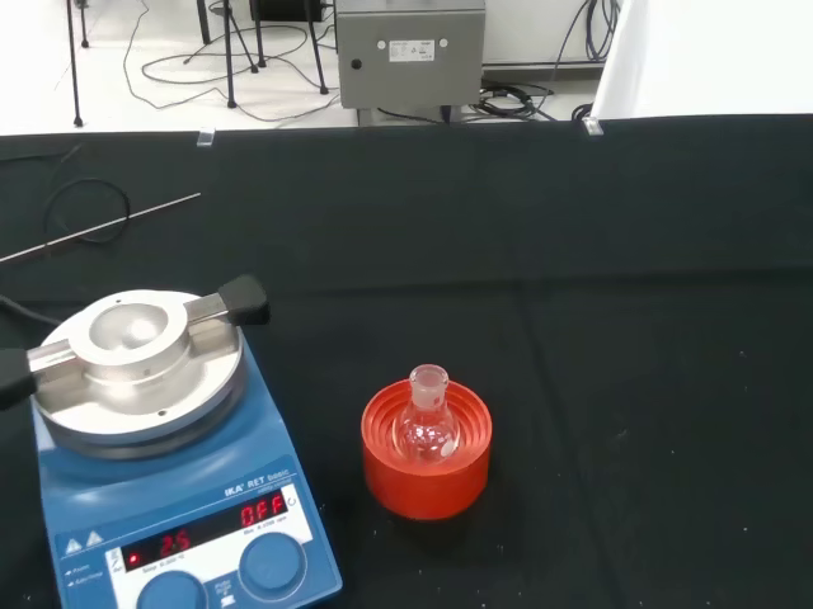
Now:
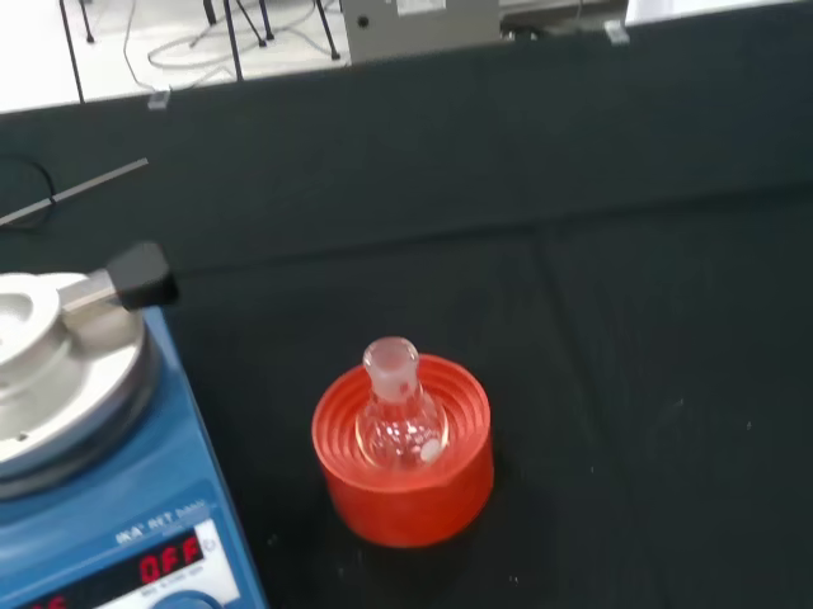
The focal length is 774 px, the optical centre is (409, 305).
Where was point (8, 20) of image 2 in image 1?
[5, 16]
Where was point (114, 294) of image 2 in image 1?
[226, 313]
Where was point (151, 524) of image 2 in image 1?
[249, 484]
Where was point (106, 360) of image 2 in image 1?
[216, 362]
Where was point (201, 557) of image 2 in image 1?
[285, 510]
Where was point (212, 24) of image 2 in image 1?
[206, 44]
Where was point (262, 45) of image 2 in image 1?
[254, 70]
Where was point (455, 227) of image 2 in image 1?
[460, 280]
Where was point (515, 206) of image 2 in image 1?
[507, 267]
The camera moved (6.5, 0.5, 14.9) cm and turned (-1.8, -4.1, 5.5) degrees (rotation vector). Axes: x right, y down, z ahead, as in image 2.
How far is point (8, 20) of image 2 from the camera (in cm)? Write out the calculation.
Match in image 1: (5, 16)
Lens distortion: small
Corrected for the turn = (5, 16) rotated by (1.8, 4.1, -5.5) degrees = (43, 35)
Parallax in x = 43 - 8 = 35 px
Pixels from centre = 43 - 409 = -366 px
Depth = (focal length * move right - pixels from centre * move ahead) / parallax = (774 * 6.5 - (-366) * 14.9) / 35 = (5031 - (-5453.4)) / 35 = 10484.4 / 35 = 299.6 cm
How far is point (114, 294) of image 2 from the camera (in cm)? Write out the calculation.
Match in image 1: (226, 313)
Lens distortion: small
Corrected for the turn = (226, 313) rotated by (1.8, 4.1, -5.5) degrees = (284, 303)
Parallax in x = 284 - 114 = 170 px
Pixels from centre = 284 - 409 = -125 px
Depth = (focal length * move right - pixels from centre * move ahead) / parallax = (774 * 6.5 - (-125) * 14.9) / 170 = (5031 - (-1862.5)) / 170 = 6893.5 / 170 = 40.5 cm
